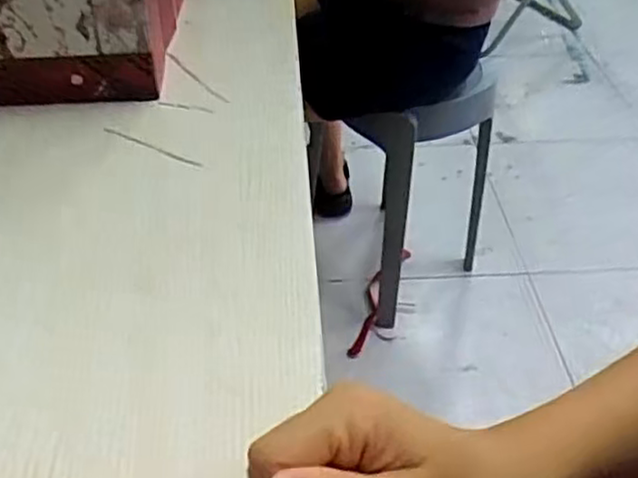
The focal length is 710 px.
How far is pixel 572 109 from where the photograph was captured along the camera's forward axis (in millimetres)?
1830

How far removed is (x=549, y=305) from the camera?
1.371m

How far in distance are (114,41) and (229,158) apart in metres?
0.125

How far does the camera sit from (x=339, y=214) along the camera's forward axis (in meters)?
1.508

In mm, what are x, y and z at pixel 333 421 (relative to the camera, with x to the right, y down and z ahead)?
(5, 63, 252)

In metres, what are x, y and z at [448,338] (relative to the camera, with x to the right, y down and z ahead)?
(0.233, 0.176, 1.296)

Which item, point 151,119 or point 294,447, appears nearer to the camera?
point 294,447

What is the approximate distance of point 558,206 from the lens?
1.560 m

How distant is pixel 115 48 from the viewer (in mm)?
505

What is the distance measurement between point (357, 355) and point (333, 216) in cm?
36.0

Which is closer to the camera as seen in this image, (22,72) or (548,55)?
(22,72)

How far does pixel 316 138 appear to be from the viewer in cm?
142.7

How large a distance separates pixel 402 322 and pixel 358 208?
1.032 feet

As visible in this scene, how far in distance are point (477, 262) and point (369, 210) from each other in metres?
0.262

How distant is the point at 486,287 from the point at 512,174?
13.53 inches

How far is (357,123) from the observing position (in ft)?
3.637

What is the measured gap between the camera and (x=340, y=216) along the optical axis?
1.512 meters

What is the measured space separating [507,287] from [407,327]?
0.241 meters

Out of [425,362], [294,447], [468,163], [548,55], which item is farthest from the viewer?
[548,55]

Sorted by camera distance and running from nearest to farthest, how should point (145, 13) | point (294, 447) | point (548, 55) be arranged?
1. point (294, 447)
2. point (145, 13)
3. point (548, 55)

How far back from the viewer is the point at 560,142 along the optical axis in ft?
5.627

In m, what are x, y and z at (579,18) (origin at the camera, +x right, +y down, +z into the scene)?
(0.816, -0.692, 2.190)

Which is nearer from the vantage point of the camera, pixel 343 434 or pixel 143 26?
pixel 343 434
